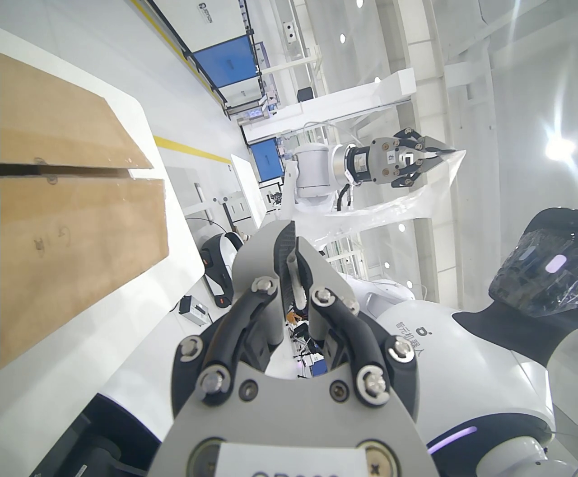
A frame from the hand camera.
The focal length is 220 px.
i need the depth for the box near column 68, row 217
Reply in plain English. About 0.17 m.
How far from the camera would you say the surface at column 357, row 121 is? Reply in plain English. Estimated at 6.52 m.
